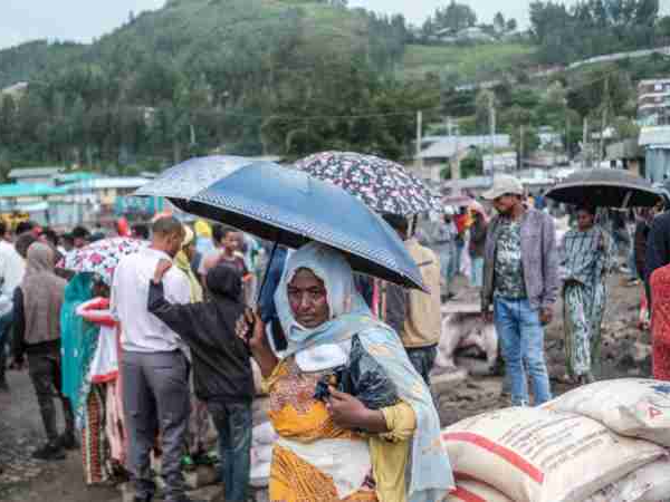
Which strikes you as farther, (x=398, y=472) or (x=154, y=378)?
(x=154, y=378)

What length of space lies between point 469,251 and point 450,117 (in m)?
60.7

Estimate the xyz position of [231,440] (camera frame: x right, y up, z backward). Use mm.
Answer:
(-615, -1126, -4639)

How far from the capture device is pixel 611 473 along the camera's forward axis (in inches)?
103

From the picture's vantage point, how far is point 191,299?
488 cm

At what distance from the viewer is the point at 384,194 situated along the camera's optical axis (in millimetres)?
4052

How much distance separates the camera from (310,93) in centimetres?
4712

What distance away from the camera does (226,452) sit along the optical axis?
472 cm

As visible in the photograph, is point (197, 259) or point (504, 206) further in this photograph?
point (197, 259)

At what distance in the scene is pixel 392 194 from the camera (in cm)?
407

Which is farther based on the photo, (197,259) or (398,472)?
(197,259)

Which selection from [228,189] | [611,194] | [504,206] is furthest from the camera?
[611,194]

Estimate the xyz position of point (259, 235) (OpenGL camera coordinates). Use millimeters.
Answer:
(-280, 56, -2890)

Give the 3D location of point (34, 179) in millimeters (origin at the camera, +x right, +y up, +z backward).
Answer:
(-23398, 5601, -60557)

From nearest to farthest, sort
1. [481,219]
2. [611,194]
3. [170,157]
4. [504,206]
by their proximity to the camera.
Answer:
1. [504,206]
2. [611,194]
3. [481,219]
4. [170,157]

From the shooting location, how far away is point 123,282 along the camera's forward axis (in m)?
4.66

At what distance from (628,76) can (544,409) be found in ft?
42.8

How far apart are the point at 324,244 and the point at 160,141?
7267 cm

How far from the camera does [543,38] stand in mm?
37810

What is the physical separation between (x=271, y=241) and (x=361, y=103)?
4259 centimetres

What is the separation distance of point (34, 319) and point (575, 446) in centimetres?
441

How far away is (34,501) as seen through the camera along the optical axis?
533cm

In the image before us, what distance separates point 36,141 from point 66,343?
257ft
